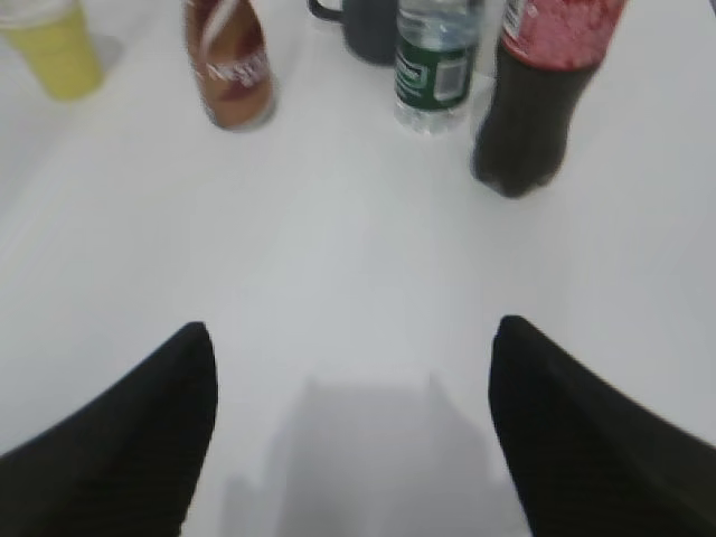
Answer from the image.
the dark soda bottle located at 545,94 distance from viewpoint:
293 millimeters
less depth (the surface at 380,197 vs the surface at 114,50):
the surface at 380,197
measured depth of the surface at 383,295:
310 millimeters
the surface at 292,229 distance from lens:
338 millimeters
